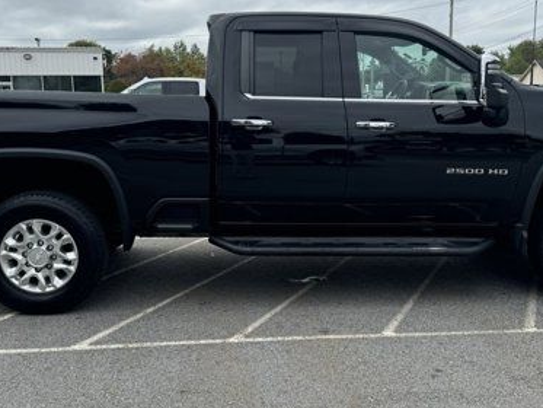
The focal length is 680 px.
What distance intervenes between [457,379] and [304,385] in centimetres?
87

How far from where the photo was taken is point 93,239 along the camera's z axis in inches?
189

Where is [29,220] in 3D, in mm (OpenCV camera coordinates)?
(-1701, 118, 4794)

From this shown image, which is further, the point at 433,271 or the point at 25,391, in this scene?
the point at 433,271

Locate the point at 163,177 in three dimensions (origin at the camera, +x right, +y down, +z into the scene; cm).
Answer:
(-76, -19, 483)

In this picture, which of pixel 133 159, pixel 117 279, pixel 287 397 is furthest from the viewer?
pixel 117 279

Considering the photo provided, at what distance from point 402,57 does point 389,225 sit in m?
1.23

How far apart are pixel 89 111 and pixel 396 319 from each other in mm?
2610

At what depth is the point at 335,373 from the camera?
392cm

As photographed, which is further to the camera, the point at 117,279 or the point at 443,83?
the point at 117,279

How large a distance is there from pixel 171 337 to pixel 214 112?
62.1 inches

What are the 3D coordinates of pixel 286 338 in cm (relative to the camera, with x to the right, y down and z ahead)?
(10, 89, 448)

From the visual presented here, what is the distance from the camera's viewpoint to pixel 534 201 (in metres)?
5.08

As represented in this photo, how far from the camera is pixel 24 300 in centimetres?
486

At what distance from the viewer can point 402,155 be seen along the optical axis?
4869 mm

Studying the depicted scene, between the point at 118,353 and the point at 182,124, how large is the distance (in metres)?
1.61

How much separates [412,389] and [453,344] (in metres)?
0.78

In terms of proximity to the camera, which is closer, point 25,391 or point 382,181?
point 25,391

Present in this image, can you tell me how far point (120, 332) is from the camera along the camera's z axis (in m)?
4.62

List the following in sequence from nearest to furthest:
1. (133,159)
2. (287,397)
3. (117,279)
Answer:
1. (287,397)
2. (133,159)
3. (117,279)

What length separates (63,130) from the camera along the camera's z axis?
15.5 ft

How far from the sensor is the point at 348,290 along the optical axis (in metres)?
5.54

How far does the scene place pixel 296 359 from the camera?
4.14 m
